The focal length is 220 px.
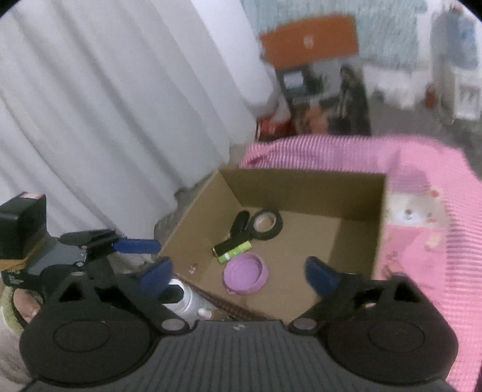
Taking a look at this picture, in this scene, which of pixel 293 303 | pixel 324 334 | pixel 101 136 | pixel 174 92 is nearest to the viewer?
pixel 324 334

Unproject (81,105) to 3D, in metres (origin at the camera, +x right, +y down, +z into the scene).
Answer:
(-0.763, -0.473, 0.799)

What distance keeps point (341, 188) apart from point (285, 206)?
0.132 metres

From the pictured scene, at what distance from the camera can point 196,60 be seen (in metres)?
1.128

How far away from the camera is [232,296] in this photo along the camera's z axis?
378 mm

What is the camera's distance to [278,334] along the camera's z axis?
53 millimetres

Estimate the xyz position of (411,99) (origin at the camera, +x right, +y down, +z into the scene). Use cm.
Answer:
(116.9, -70.9, 106.9)

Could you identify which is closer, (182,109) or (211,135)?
(182,109)

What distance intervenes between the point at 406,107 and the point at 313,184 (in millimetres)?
1392

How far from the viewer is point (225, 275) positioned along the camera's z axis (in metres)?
0.390

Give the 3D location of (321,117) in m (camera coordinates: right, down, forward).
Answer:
(0.425, -0.451, 1.062)

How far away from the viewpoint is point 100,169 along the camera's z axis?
0.955m

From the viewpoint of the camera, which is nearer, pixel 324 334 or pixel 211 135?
pixel 324 334

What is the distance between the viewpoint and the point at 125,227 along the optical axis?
1.104 metres

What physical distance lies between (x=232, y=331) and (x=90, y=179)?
1145mm

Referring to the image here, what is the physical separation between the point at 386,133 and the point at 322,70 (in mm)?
550

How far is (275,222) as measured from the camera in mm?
425

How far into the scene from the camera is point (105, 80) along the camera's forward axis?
846mm

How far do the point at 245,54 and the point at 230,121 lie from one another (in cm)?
47.8

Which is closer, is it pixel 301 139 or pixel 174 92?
pixel 301 139

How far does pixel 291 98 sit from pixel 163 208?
965 millimetres

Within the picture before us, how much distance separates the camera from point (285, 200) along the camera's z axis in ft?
1.389

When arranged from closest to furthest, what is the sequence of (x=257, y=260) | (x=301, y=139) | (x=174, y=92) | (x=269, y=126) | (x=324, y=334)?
(x=324, y=334) → (x=257, y=260) → (x=301, y=139) → (x=174, y=92) → (x=269, y=126)
